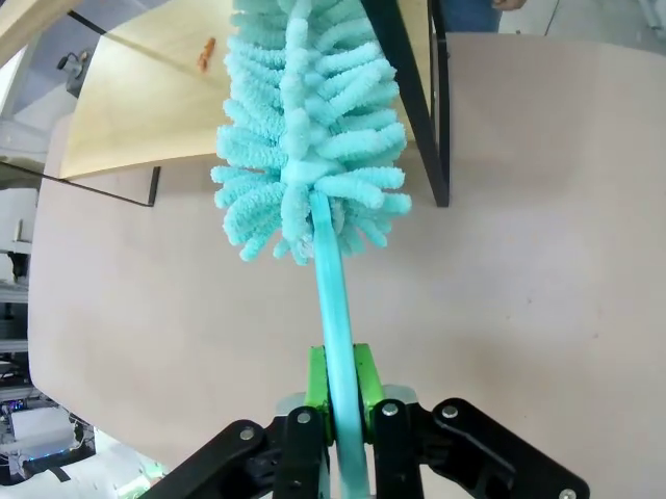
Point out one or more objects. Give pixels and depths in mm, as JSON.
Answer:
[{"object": "shelf", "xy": [136, 115], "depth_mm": 303}, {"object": "duster", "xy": [307, 136], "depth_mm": 122}]

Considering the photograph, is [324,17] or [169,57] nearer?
[324,17]

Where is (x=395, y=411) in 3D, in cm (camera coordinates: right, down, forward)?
(1.8, 4.3, 9.9)

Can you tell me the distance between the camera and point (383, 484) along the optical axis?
7.4 centimetres

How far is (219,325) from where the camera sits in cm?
43.8

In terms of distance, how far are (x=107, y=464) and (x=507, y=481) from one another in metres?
0.81

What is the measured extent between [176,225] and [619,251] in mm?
529

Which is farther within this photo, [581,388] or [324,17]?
[581,388]

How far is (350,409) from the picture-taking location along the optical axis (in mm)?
111

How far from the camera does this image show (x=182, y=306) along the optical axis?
0.46m

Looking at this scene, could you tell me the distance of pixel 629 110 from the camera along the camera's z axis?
295 millimetres

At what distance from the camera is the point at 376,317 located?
0.38 metres

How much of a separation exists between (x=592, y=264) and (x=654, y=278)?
7.7 cm

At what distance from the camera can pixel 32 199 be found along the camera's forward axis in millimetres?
2155

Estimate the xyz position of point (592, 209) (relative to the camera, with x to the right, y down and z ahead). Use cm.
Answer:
(25.7, -4.7, 30.9)

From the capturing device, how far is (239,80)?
0.427 ft

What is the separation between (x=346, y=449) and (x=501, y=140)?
34.2cm

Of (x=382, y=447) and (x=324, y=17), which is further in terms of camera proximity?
(x=324, y=17)
